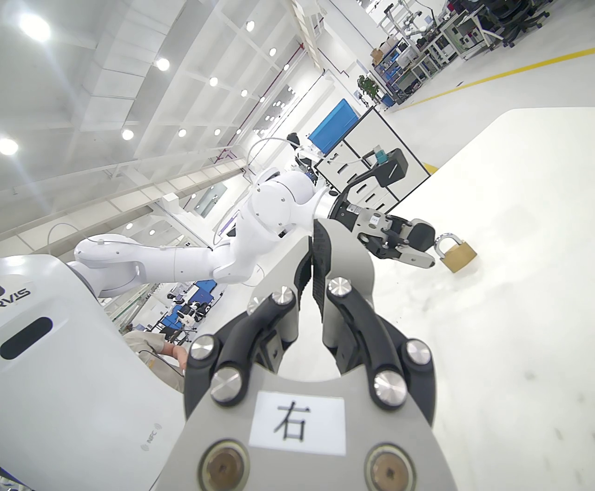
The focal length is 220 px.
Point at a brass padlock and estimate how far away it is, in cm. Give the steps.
Position in the image: (459, 255)
Opposite edges: (442, 261), (462, 241)
Span in pixels = sqrt((462 - 442)^2 + (261 - 241)^2) = 28 px
Actual span: about 4.2 cm
Depth = focal length * actual span / span in pixels = 220 * 4.2 / 28 = 33.0 cm
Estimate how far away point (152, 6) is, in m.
2.48
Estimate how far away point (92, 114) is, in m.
2.88
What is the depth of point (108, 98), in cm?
291.3
